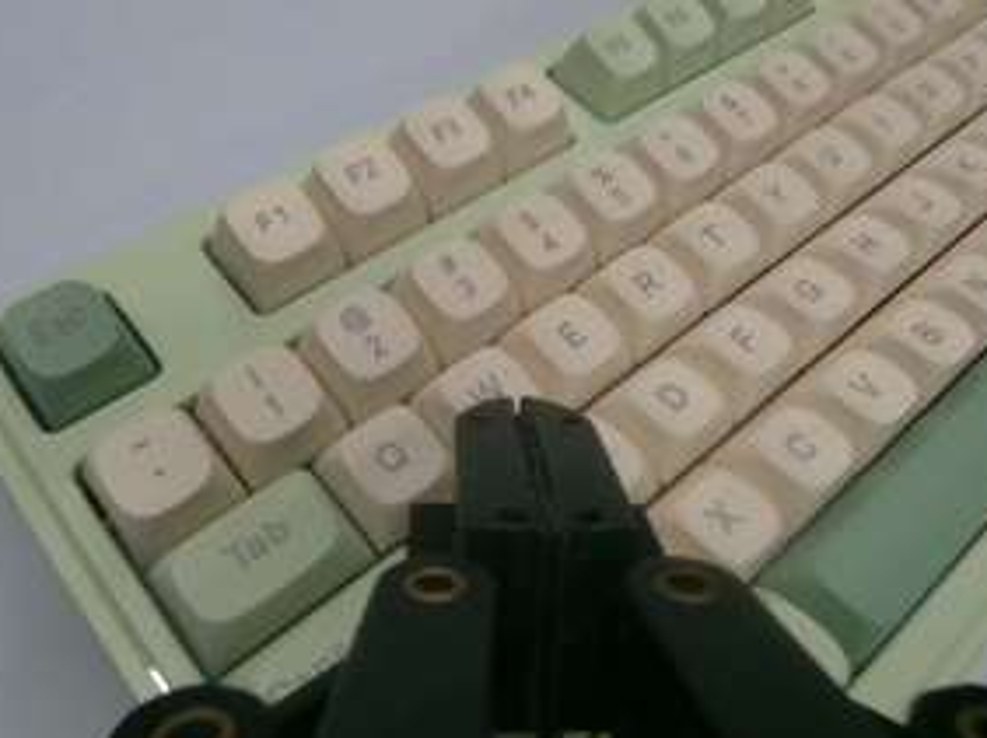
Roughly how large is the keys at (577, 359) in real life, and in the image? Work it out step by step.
True size ~ 1.6 cm
Edge pixels: (540, 312), (600, 389)
Size in the image = sqrt((600 - 540)**2 + (389 - 312)**2) = 98 px
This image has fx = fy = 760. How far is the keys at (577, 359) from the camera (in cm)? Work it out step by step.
Depth = focal length * true size / size in the image = 760 * 1.6 / 98 = 12.4 cm
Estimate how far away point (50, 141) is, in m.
0.191
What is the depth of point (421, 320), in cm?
12.7
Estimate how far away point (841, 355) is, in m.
0.132
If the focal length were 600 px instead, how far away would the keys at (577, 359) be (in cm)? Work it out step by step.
Depth = focal length * true size / size in the image = 600 * 1.6 / 98 = 9.8 cm
